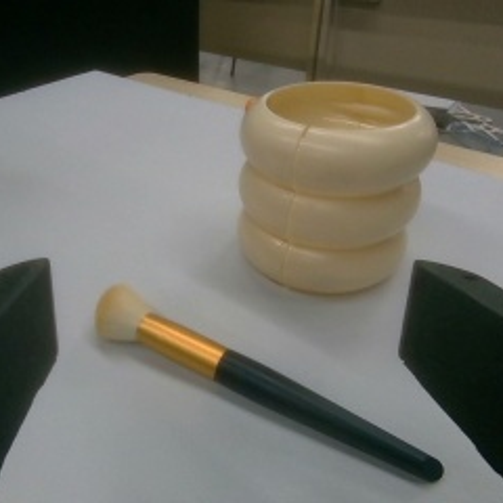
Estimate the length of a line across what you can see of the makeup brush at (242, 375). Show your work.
True span: about 16.8 cm
Edge pixels: (99, 304), (441, 475)
Apparent span = sqrt((441 - 99)^2 + (475 - 304)^2) = 382 px
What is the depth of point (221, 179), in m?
0.396
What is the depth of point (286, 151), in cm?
22.4
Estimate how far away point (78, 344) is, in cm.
24.9
